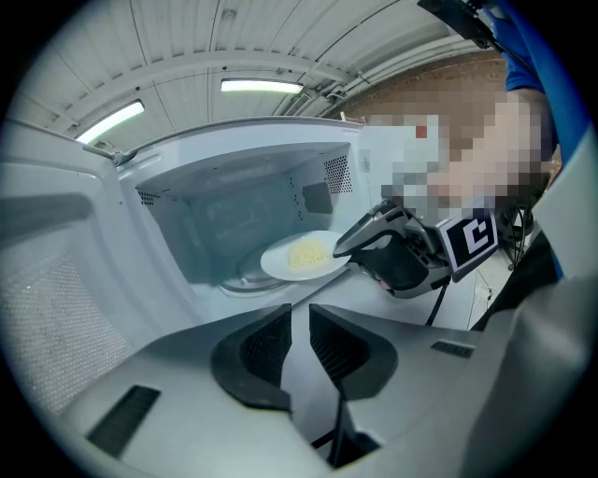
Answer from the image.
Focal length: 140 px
the plate at (277, 261) z-depth:
22 centimetres
point (352, 259) depth estimate:
19 centimetres
distance from point (352, 259) to the plate at (277, 261):
11 centimetres
depth at point (221, 159):
12 centimetres
closer one (point (364, 234), point (260, 314)):
point (260, 314)
point (359, 131) or point (225, 159) farther away:
point (359, 131)
